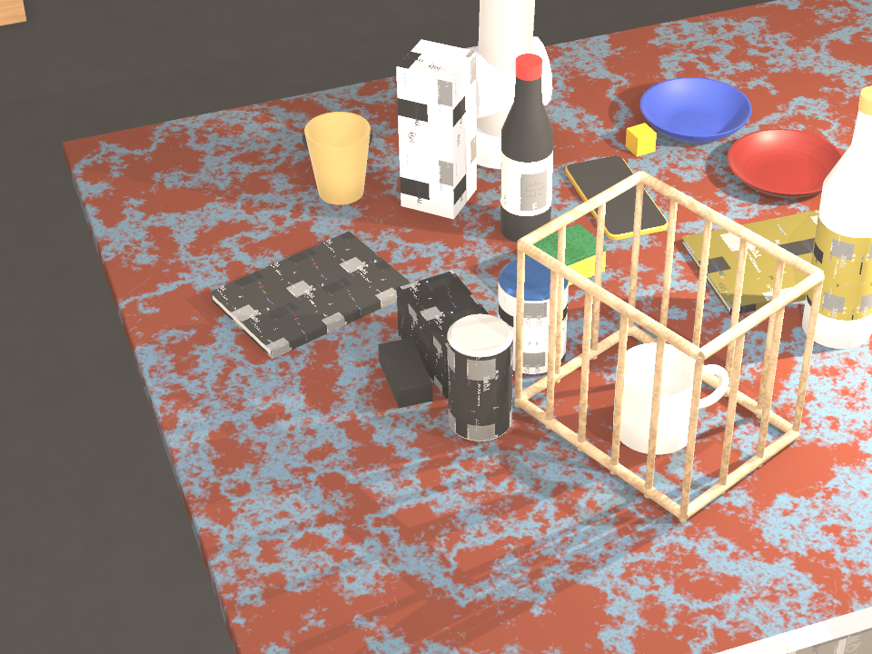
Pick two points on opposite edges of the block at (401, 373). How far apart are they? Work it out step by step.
True size ≈ 4.3 cm
Endpoints: (387, 380), (423, 364)
Size in the image = √((423 - 387)² + (380 - 364)²) = 39 px
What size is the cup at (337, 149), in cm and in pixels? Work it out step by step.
True size ≈ 11.2 cm
Endpoints: (337, 112), (337, 203)
Size in the image = 203 - 112 = 91 px
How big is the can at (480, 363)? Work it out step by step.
True size ≈ 13.3 cm
Endpoints: (480, 314), (480, 440)
Size in the image = 440 - 314 = 126 px
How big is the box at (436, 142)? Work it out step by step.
True size ≈ 20.8 cm
Endpoints: (436, 43), (436, 214)
Size in the image = 214 - 43 = 171 px
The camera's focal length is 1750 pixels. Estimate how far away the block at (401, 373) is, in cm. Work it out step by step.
Distance from the camera = focal length · true size / size in the image = 1750 · 4.3 / 39 = 192.9 cm
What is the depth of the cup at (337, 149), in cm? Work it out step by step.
Distance from the camera = focal length · true size / size in the image = 1750 · 11.2 / 91 = 215.4 cm
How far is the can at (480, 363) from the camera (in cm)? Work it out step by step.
Distance from the camera = focal length · true size / size in the image = 1750 · 13.3 / 126 = 184.7 cm
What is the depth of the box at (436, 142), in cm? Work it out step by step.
Distance from the camera = focal length · true size / size in the image = 1750 · 20.8 / 171 = 212.9 cm
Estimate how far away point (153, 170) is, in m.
2.19
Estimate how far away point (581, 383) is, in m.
1.73
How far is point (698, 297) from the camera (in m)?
1.81
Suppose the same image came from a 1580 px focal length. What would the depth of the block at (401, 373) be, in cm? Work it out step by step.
Distance from the camera = focal length · true size / size in the image = 1580 · 4.3 / 39 = 174.2 cm
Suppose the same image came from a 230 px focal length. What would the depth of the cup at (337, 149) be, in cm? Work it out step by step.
Distance from the camera = focal length · true size / size in the image = 230 · 11.2 / 91 = 28.3 cm
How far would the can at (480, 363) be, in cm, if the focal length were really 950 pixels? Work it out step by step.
Distance from the camera = focal length · true size / size in the image = 950 · 13.3 / 126 = 100.3 cm
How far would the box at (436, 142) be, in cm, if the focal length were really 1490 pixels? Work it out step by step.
Distance from the camera = focal length · true size / size in the image = 1490 · 20.8 / 171 = 181.2 cm
